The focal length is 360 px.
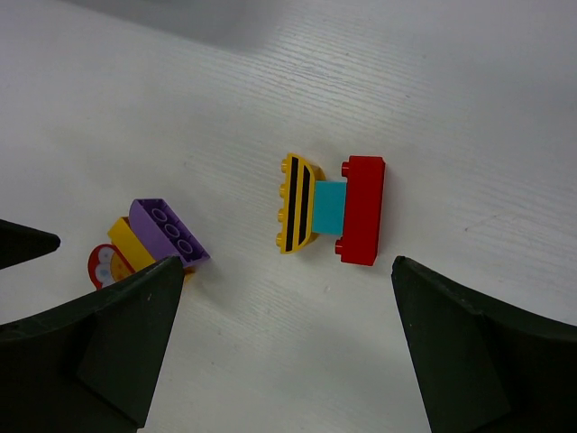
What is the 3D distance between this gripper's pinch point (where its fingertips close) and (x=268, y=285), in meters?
0.116

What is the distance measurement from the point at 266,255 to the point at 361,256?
7.8cm

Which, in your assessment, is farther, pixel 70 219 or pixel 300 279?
pixel 70 219

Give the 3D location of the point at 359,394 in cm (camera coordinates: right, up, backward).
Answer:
(5.1, -12.4, -24.3)

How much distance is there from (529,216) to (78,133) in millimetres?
347

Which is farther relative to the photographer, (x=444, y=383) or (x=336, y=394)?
(x=336, y=394)

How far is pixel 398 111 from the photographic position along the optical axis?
22.5 cm

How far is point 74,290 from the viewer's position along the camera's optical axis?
32.0 cm

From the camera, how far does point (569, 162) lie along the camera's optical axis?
198 millimetres

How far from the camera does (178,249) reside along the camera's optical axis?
0.257m

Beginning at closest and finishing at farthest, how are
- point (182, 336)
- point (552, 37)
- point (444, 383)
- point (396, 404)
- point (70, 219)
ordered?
point (444, 383) → point (552, 37) → point (396, 404) → point (182, 336) → point (70, 219)

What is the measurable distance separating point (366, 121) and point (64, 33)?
27.6 cm

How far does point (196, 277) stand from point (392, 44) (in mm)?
216

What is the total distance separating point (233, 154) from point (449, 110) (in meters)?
0.147

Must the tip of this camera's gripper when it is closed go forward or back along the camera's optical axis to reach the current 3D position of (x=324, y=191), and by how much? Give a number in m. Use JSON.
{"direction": "forward", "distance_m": 0.063}

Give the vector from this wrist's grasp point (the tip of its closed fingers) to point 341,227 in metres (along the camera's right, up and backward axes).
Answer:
(0.033, 0.013, -0.061)

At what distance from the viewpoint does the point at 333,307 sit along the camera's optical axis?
0.245 meters

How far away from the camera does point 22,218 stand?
336mm

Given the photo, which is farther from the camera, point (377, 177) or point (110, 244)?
point (110, 244)

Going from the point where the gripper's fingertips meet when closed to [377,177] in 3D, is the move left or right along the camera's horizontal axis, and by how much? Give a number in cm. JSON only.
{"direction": "right", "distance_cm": 5.2}

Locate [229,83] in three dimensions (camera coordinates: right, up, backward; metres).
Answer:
(-0.041, 0.097, -0.261)

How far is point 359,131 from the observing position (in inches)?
9.19

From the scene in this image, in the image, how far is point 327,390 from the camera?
0.820ft

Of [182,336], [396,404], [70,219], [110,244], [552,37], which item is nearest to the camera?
[552,37]

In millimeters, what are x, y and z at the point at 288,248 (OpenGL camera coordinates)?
(2, -21, -221)

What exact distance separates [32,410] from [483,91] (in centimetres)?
24.5

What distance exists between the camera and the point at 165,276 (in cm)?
13.1
